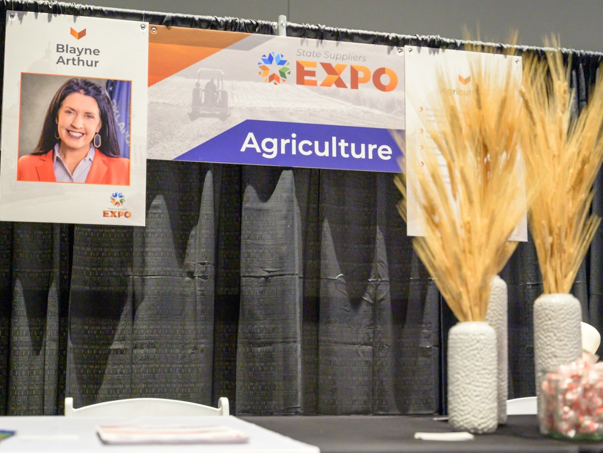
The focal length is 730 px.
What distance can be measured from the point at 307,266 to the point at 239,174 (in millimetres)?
482

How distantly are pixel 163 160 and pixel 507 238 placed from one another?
1982 millimetres

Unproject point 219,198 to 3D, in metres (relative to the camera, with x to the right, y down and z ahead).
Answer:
(-0.34, -0.12, 3.01)

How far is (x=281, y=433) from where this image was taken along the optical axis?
1131mm

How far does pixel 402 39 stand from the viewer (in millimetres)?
3176

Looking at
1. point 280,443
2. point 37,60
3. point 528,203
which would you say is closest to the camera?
point 280,443

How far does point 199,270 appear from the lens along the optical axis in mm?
2897

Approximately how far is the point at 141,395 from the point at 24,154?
1025mm

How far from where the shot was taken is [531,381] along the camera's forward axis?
3185 millimetres

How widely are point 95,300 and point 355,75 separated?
1.39m

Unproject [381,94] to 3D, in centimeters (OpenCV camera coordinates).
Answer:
(34, -56, 305)

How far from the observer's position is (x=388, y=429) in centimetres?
119

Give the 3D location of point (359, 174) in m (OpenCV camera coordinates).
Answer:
(0.25, -0.22, 3.13)

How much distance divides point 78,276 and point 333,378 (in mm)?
1094

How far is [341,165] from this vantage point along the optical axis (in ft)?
9.78

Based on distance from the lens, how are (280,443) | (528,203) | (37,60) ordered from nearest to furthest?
1. (280,443)
2. (528,203)
3. (37,60)

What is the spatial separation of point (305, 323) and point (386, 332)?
349 mm

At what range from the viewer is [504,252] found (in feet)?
3.90

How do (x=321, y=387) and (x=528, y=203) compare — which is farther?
(x=321, y=387)

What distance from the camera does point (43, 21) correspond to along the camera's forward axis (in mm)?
2807

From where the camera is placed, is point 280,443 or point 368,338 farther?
point 368,338

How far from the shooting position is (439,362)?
314 cm

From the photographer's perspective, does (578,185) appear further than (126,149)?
No
